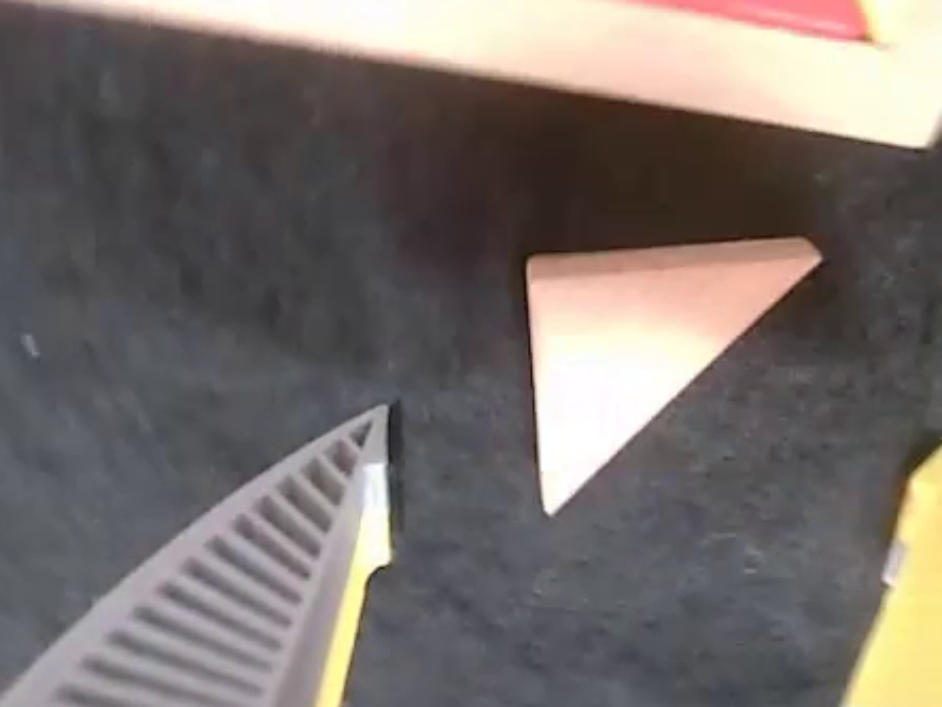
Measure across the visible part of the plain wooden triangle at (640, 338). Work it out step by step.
Real size ≈ 2.5 cm
Opposite edges: (562, 254), (685, 386)
Apparent size = √((685 − 562)² + (386 − 254)²) = 180 px
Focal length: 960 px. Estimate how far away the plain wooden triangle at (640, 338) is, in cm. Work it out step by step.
Depth = focal length × real size ÷ apparent size = 960 × 2.5 ÷ 180 = 13.3 cm
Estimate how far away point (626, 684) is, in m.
0.154
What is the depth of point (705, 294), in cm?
12.1
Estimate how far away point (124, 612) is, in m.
0.089
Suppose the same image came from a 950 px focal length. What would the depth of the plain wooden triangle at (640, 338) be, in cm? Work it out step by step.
Depth = focal length × real size ÷ apparent size = 950 × 2.5 ÷ 180 = 13.2 cm
